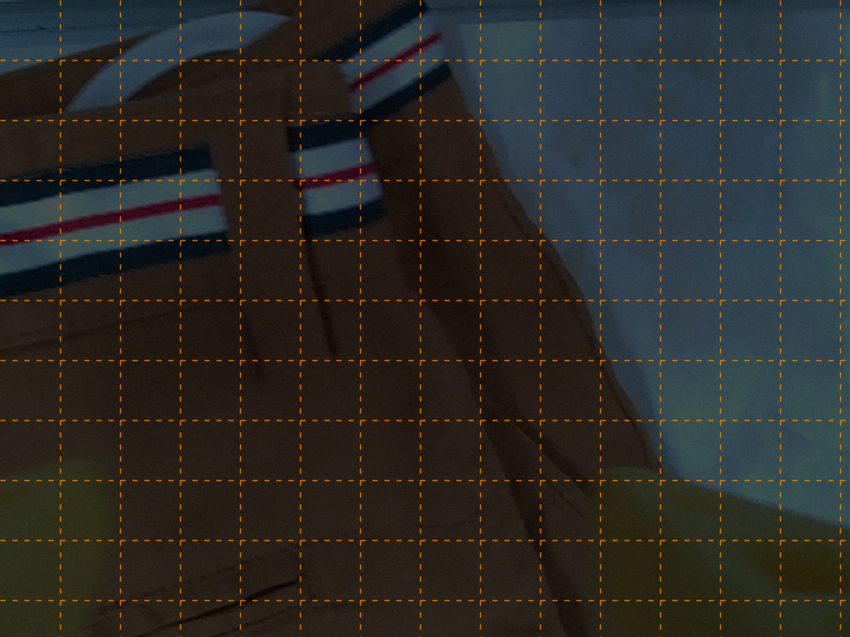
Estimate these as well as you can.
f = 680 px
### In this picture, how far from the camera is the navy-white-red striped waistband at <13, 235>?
Around 0.134 m

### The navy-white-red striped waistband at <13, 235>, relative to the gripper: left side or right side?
Left

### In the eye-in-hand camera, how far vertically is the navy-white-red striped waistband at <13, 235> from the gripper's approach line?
Up: 0.015 m

